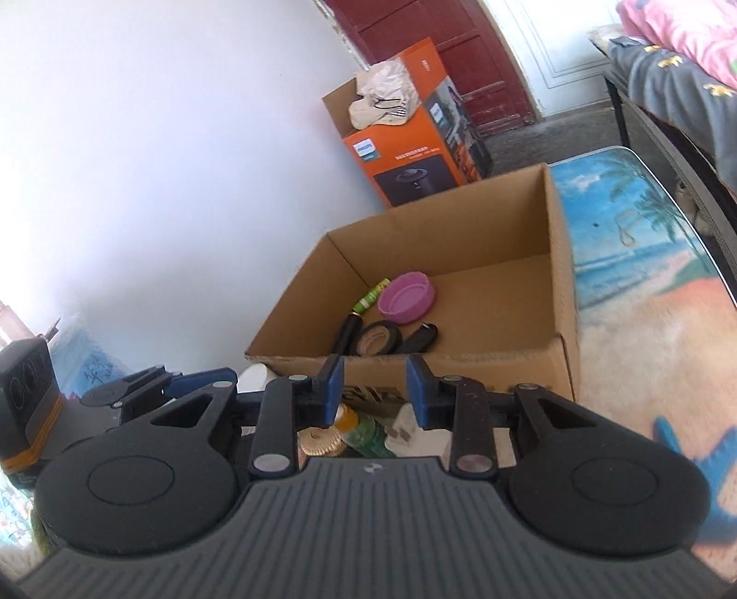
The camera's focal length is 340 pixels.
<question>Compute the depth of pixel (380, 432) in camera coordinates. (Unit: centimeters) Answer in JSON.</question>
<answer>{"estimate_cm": 29}</answer>
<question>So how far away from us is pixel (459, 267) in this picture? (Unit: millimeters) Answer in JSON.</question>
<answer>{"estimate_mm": 428}</answer>
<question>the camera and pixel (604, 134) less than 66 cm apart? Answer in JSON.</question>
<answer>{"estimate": false}</answer>
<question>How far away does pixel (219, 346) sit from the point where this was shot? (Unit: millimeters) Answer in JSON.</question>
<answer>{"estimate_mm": 964}</answer>
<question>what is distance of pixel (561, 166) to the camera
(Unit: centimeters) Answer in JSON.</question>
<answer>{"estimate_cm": 49}</answer>
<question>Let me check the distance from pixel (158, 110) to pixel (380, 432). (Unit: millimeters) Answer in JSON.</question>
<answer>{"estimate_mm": 1136}</answer>
